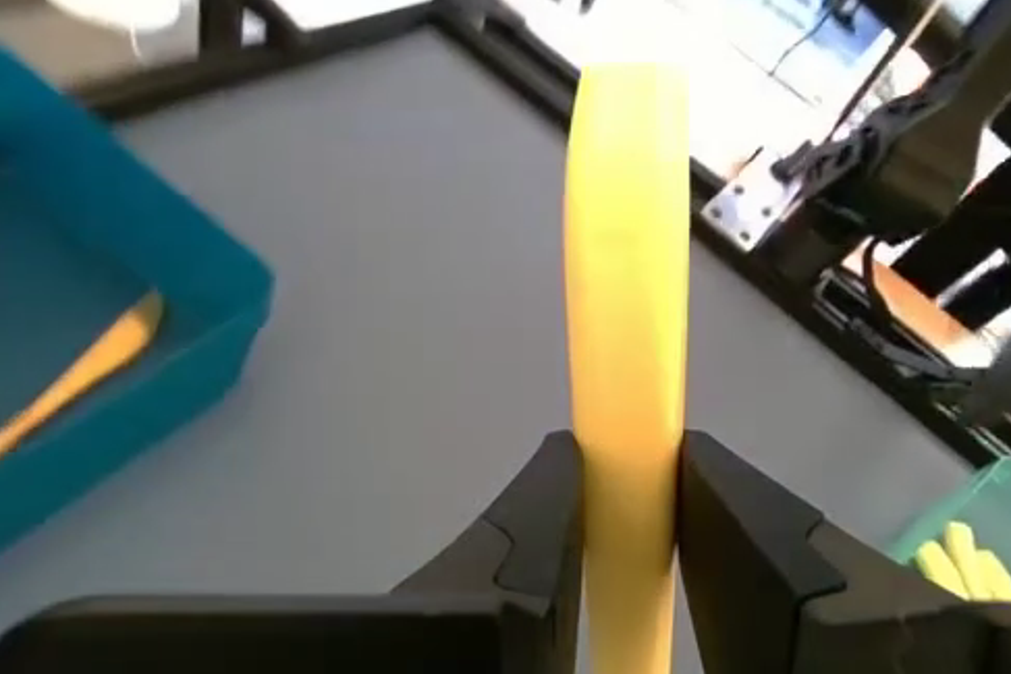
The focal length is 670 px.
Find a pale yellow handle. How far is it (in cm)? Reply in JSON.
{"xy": [627, 160], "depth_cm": 8.5}
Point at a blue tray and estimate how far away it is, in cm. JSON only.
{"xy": [96, 235], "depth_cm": 33.7}
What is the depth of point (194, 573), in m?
0.278
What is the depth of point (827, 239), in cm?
51.4
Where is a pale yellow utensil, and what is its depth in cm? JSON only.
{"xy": [129, 334], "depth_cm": 31.7}
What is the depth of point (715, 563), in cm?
8.0
